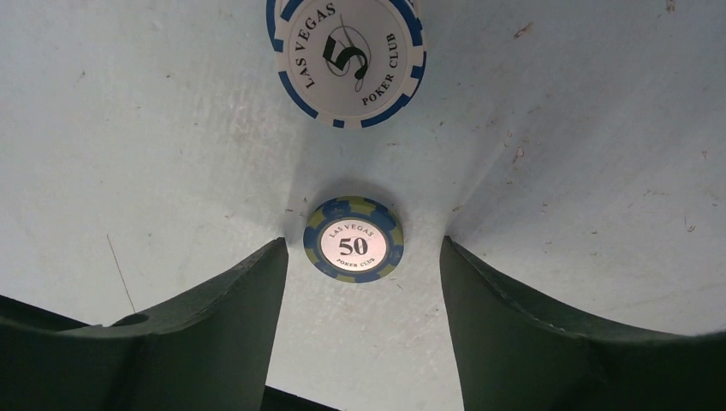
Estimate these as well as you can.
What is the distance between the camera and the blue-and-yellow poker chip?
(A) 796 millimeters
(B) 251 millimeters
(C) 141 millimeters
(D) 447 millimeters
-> C
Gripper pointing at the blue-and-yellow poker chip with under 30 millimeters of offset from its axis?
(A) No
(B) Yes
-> B
